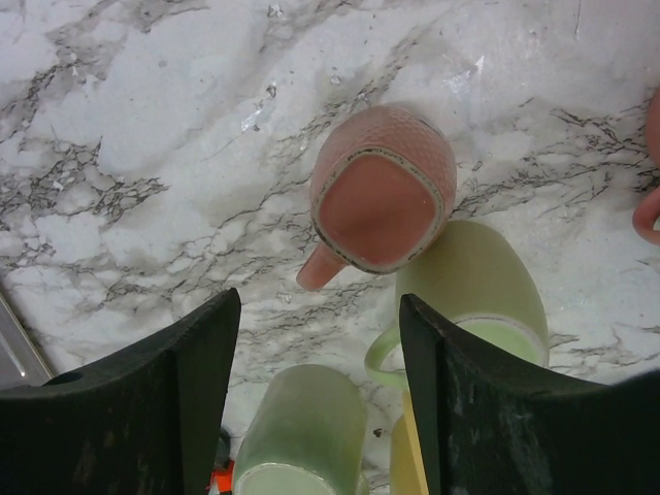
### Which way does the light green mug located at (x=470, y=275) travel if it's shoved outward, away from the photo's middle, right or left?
right

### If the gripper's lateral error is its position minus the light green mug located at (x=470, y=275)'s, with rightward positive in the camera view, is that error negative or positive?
negative

